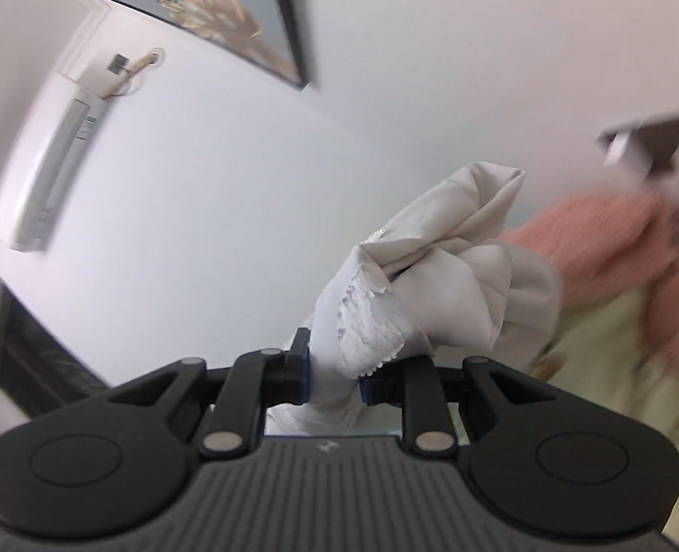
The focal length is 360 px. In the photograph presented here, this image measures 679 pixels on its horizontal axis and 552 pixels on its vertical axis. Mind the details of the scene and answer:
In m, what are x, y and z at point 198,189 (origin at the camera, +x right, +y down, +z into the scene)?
(-0.541, -0.327, 1.295)

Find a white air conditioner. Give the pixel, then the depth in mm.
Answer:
(55, 167), 1198 mm

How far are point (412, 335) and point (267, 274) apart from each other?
132.8cm

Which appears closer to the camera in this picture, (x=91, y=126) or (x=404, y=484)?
(x=404, y=484)

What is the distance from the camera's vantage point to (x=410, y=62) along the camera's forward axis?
0.604m

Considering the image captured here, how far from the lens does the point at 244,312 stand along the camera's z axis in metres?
1.422

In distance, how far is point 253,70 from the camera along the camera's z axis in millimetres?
1197

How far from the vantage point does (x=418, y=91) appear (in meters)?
0.705

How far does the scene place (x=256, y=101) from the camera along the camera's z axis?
1230 mm

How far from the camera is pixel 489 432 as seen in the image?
0.059 meters

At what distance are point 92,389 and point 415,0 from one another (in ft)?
7.163

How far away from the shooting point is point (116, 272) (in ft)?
4.425

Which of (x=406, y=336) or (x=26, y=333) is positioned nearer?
(x=406, y=336)

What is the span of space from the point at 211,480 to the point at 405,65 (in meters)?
0.749

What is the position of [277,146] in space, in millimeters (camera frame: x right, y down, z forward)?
(-229, -481, 1278)

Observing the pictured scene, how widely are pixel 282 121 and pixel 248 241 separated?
47.5 cm

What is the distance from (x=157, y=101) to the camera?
1.195 metres

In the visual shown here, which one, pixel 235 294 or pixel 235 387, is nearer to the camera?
pixel 235 387
